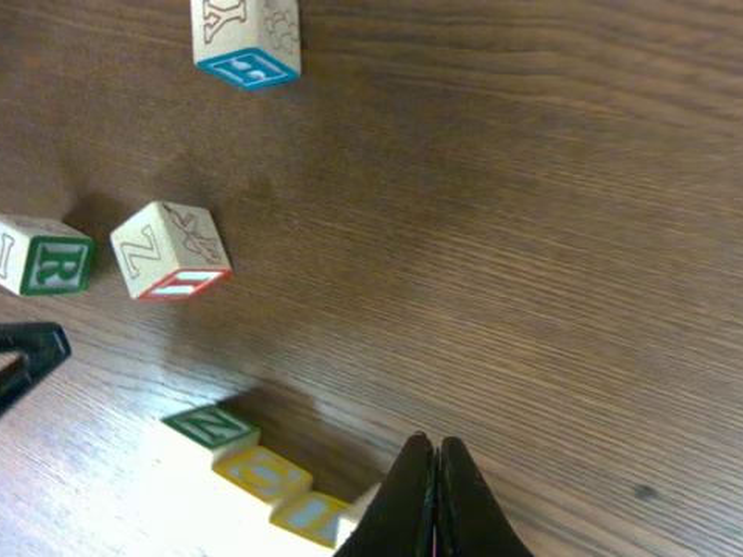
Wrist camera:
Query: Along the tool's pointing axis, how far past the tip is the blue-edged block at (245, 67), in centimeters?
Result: about 14.1 cm
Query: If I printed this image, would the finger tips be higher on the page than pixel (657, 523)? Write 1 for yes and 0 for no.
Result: 1
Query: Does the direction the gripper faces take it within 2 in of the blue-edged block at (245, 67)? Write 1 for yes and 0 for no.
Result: 0
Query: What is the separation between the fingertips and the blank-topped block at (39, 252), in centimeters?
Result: about 23.2 cm
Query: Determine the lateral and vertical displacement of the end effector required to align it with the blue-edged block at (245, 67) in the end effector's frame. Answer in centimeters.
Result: 7.5 cm to the left, then 6.5 cm up
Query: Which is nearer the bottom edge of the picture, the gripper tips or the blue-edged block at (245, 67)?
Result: the gripper tips
